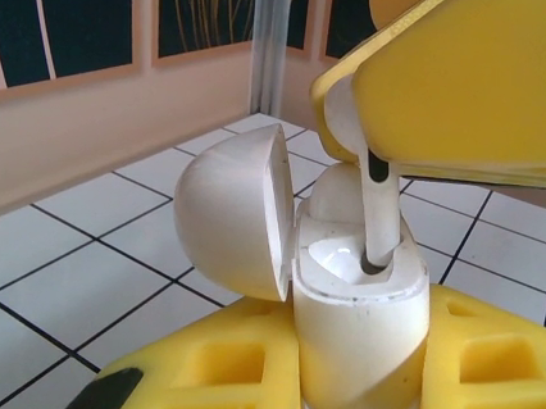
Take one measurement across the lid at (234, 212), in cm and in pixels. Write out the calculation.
Real size: about 2.3 cm
Opposite edges: (225, 140), (245, 294)
Size in the image = sqrt((245 - 225)^2 + (294 - 140)^2) = 155 px
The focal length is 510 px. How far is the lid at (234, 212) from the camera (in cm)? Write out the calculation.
Distance from the camera = focal length * real size / size in the image = 510 * 2.3 / 155 = 7.6 cm
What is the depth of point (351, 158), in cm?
9.1
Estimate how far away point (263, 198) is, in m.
0.067
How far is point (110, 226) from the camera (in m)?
0.504
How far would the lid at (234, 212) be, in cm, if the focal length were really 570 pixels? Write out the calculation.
Distance from the camera = focal length * real size / size in the image = 570 * 2.3 / 155 = 8.5 cm
